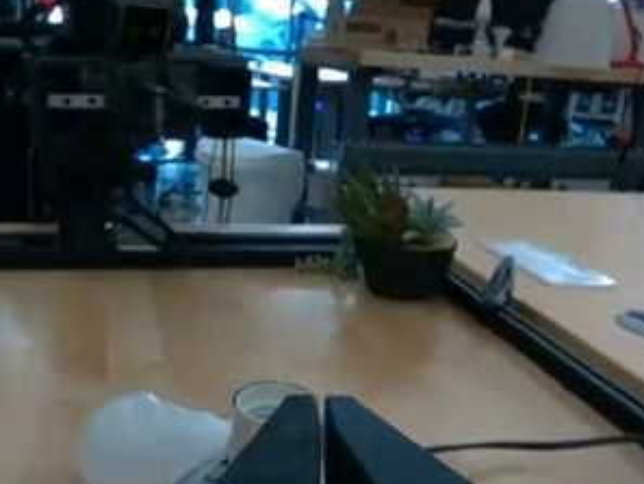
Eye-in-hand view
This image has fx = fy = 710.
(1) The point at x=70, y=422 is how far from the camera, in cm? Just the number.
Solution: 43.1
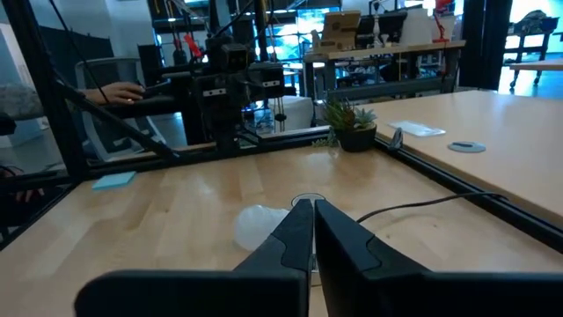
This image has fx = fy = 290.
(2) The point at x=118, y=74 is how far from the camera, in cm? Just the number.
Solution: 184.5
